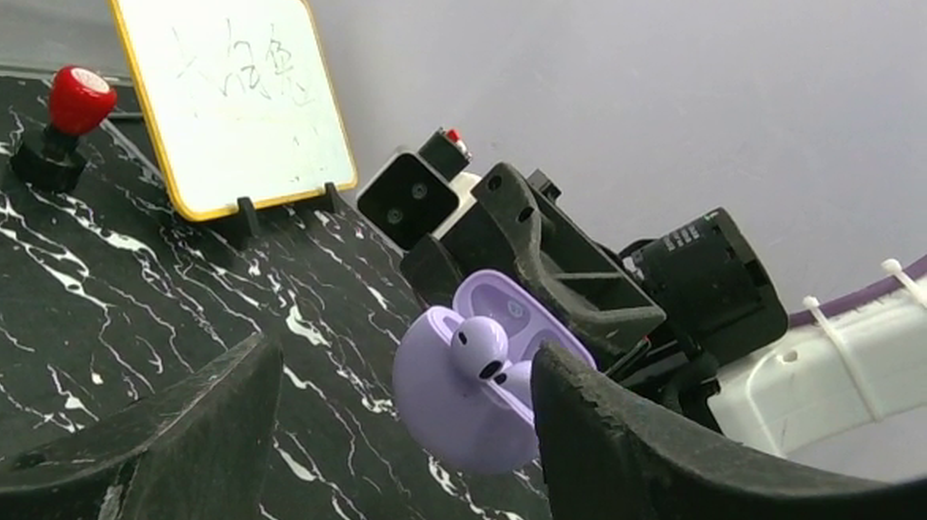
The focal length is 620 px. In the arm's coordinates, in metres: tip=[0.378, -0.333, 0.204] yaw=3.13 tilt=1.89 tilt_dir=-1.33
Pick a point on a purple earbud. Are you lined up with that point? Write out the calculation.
Purple earbud: at (478, 350)
Spot straight below the gripper: below the picture
Gap right in the picture ≈ 0.017 m
Gap up in the picture ≈ 0.008 m
Picture right, in the arm's axes = (cos(yaw), sin(yaw)) = (cos(3.13), sin(3.13)) = (-1.000, 0.012)
Picture up, in the arm's axes = (-sin(yaw), cos(yaw)) = (-0.012, -1.000)
Move = gap right × picture right + gap up × picture up = 0.017 × (-1.000, 0.012) + 0.008 × (-0.012, -1.000) = (-0.017, -0.008) m
Target = tip + move = (0.378, -0.333) + (-0.017, -0.008) = (0.361, -0.341) m
Length of the move = √((-0.017)² + (-0.008)²) = 0.019 m
Lined up (within 0.02 m)? 0.019 < 0.02, so yes
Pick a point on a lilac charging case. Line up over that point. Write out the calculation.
Lilac charging case: at (472, 422)
Spot straight below the gripper: below the picture
Gap right in the picture ≈ 0.029 m
Gap up in the picture ≈ 0.005 m
Picture right, in the arm's axes = (cos(yaw), sin(yaw)) = (cos(3.13), sin(3.13)) = (-1.000, 0.012)
Picture up, in the arm's axes = (-sin(yaw), cos(yaw)) = (-0.012, -1.000)
Move = gap right × picture right + gap up × picture up = 0.029 × (-1.000, 0.012) + 0.005 × (-0.012, -1.000) = (-0.029, -0.005) m
Target = tip + move = (0.378, -0.333) + (-0.029, -0.005) = (0.349, -0.338) m
Length of the move = √((-0.029)² + (-0.005)²) = 0.029 m
Lined up already (within 0.02 m)? 0.029 ≥ 0.02, so no
